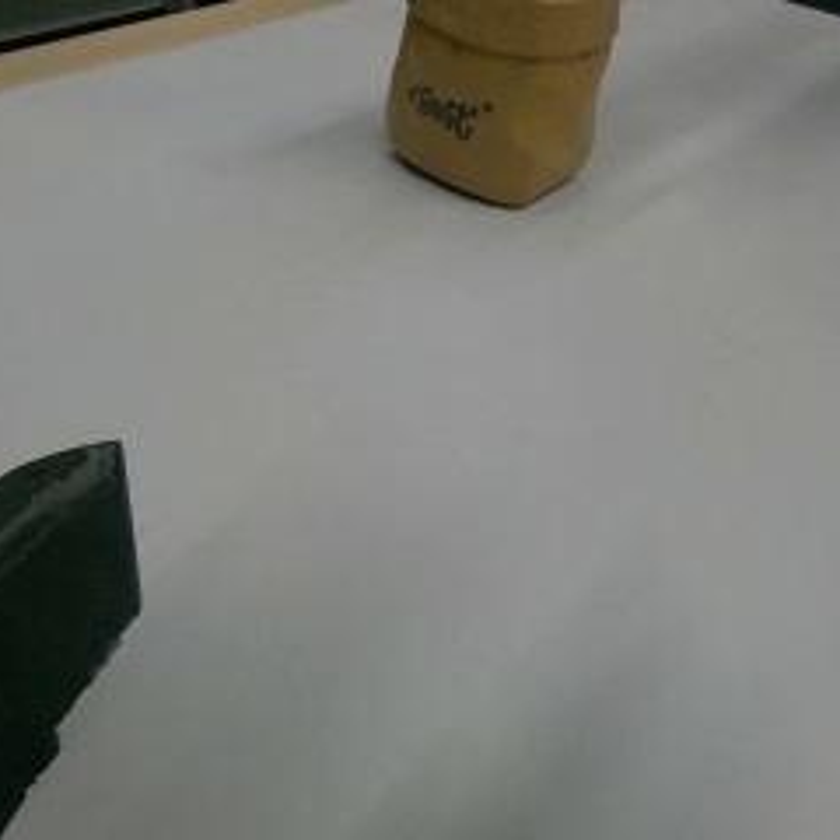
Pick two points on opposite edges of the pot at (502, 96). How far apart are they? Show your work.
Physical size ~ 7.9 cm
Opposite edges: (393, 68), (591, 111)
Apparent size = sqrt((591 - 393)**2 + (111 - 68)**2) = 203 px
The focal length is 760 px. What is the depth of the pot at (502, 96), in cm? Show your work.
Depth = focal length * physical size / apparent size = 760 * 7.9 / 203 = 29.6 cm
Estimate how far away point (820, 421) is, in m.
0.230
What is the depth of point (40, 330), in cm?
22.9
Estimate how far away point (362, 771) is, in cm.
14.6
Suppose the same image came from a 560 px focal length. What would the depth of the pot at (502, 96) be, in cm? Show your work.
Depth = focal length * physical size / apparent size = 560 * 7.9 / 203 = 21.8 cm
